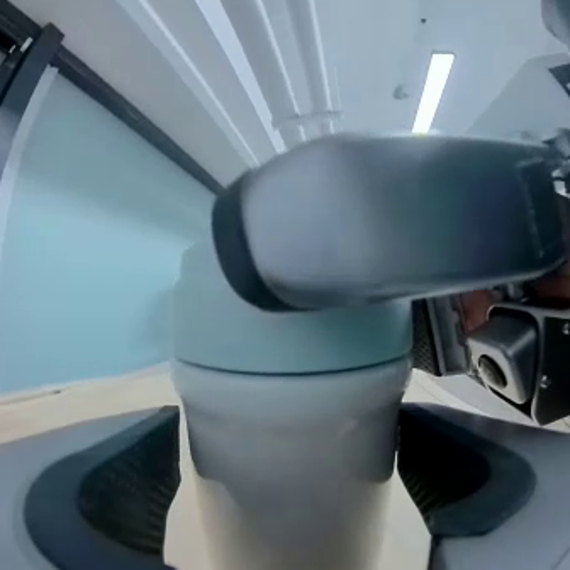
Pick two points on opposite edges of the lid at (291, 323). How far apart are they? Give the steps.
Real size ≈ 6.7 cm
Endpoints: (173, 298), (410, 350)
Size in pixels = √((410 − 173)² + (350 − 298)²) = 243 px
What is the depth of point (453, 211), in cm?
4.1
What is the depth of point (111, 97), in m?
0.81
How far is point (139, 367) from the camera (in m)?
1.07
